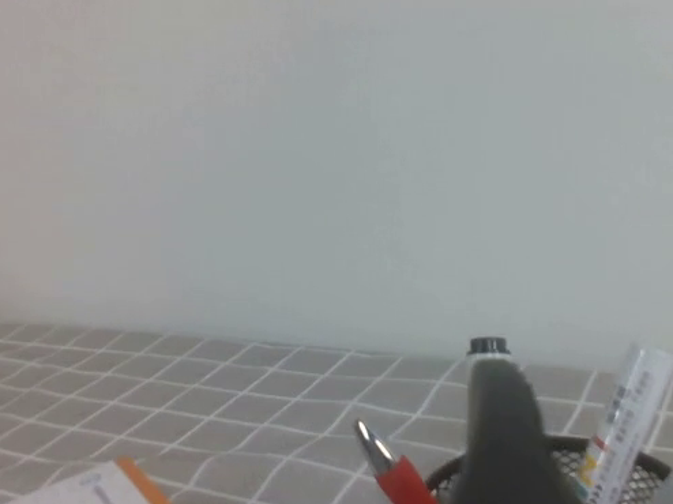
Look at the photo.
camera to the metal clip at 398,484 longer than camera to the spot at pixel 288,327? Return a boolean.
False
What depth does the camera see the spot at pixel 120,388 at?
66.0 centimetres
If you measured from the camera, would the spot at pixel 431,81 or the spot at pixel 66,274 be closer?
The spot at pixel 431,81
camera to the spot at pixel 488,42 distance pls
52.5 centimetres
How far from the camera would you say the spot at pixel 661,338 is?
54.2 centimetres
